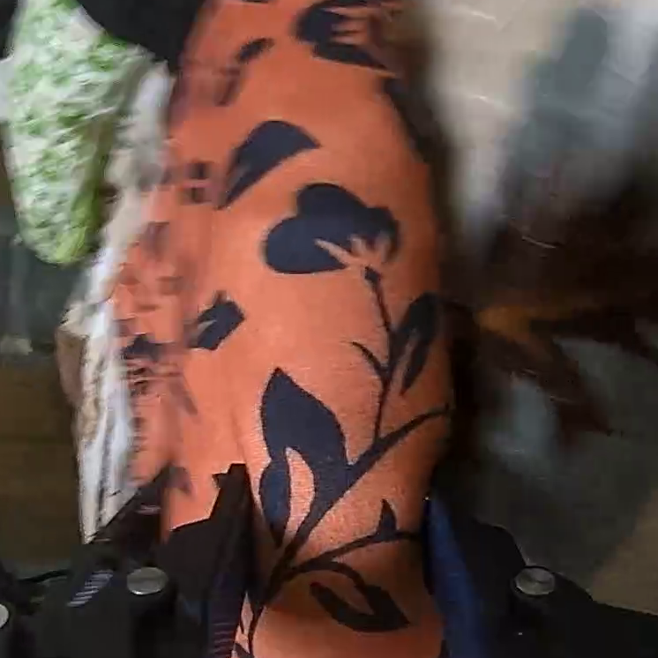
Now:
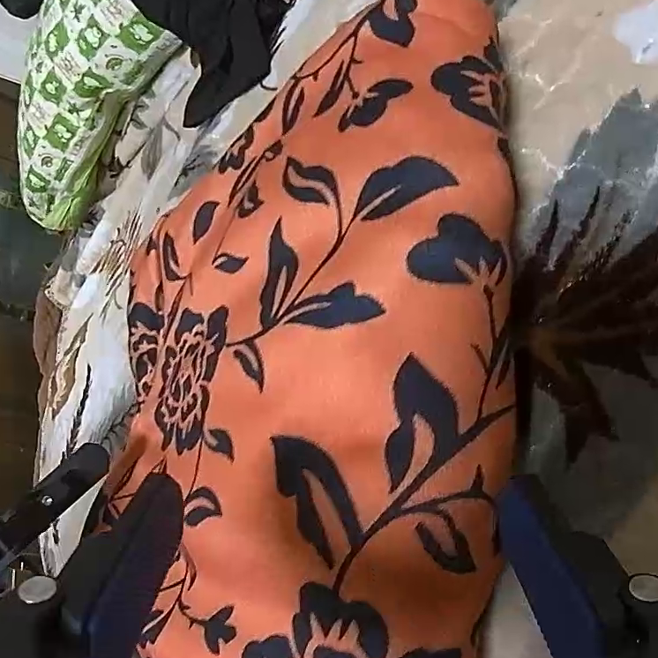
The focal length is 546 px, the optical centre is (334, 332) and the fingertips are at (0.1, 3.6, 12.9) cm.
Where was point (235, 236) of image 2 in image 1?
[166, 254]
